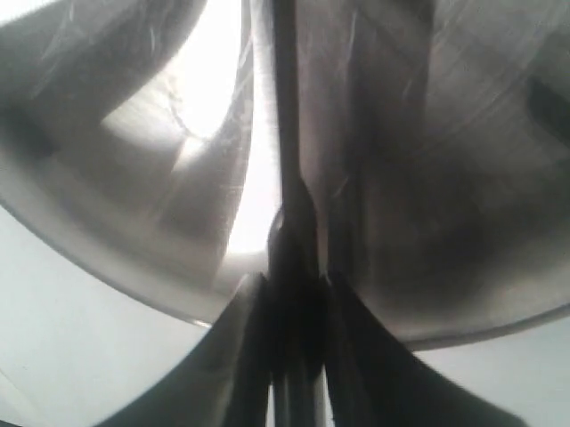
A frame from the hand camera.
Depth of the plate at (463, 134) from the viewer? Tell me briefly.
11.4 centimetres or so.

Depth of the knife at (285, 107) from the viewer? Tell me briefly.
12.6 centimetres or so.

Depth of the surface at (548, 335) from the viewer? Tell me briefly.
13.4 centimetres or so.

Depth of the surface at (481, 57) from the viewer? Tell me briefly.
10.5 centimetres or so.

